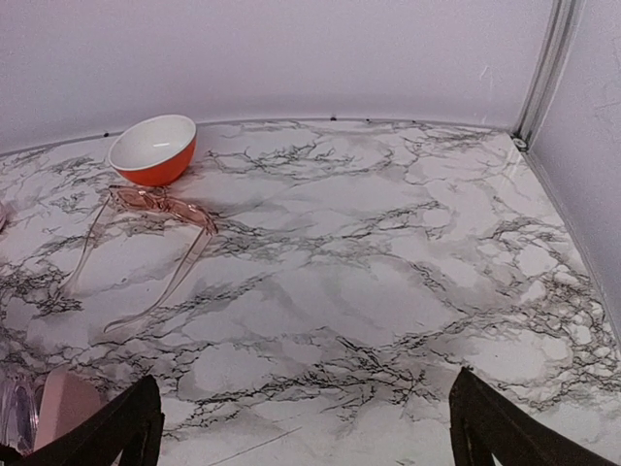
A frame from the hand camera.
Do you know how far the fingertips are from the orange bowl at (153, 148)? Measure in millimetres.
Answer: The orange bowl at (153, 148) is 413 millimetres away.
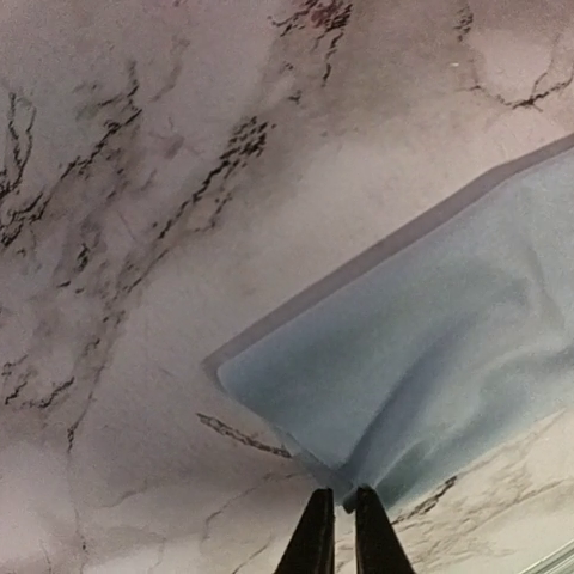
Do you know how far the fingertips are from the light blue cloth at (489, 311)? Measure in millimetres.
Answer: The light blue cloth at (489, 311) is 59 millimetres away.
